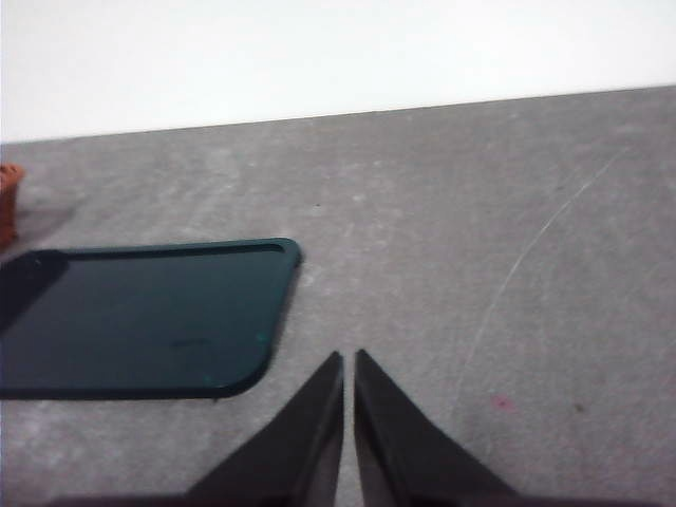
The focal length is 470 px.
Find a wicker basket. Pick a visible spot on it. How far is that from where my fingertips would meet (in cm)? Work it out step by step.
Where the fingertips would meet: pixel (350, 366), depth ~ 12.3 cm
Wicker basket: pixel (11, 173), depth ~ 45.4 cm
Ahead = object depth - fingertip depth = 45.4 - 12.3 = 33.1 cm
Right of the fingertips ~ -32.0 cm
Down from the fingertips ~ -10.4 cm
Total distance = sqrt(ahead**2 + right**2 + down**2) = sqrt(33.1**2 + (-32.0)**2 + (-10.4)**2) = 47.2 cm
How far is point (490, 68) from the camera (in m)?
0.638
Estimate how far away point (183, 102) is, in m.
0.701
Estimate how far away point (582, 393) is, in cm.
24.7
